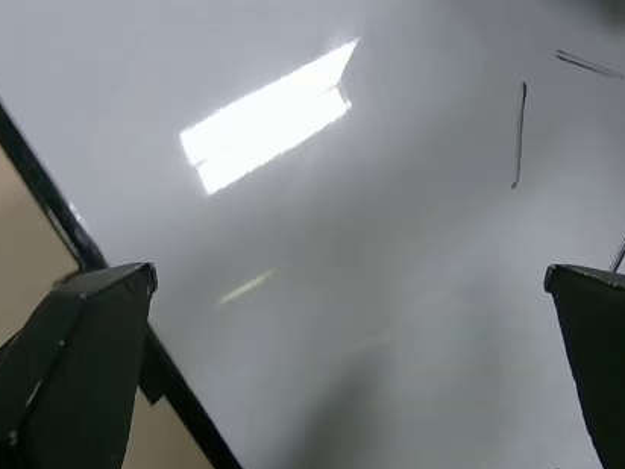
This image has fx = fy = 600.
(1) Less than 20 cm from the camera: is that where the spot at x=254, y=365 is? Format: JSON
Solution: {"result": true}
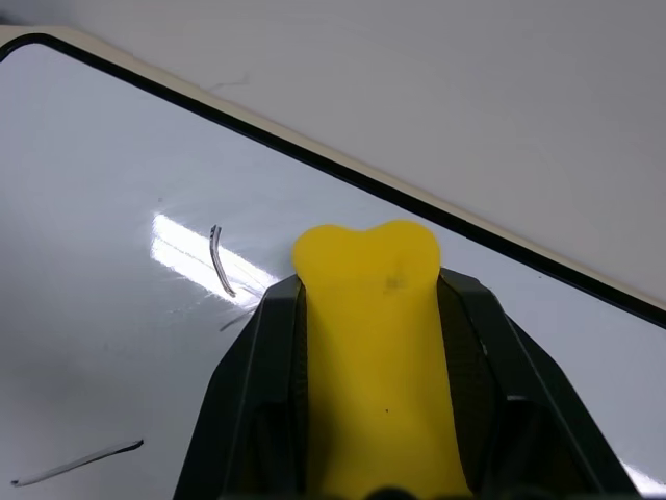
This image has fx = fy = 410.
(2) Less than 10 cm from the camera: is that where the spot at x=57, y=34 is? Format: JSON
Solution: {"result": false}
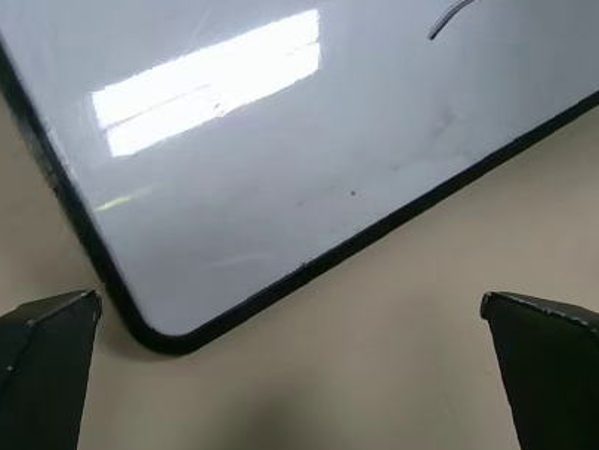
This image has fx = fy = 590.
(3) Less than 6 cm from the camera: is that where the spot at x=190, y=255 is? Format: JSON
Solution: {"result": false}
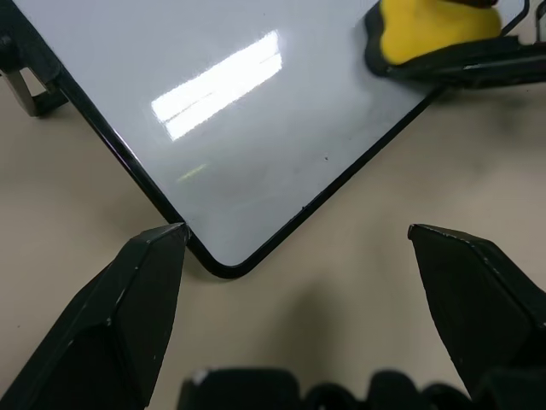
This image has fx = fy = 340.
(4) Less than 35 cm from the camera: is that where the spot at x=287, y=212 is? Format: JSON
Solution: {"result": true}
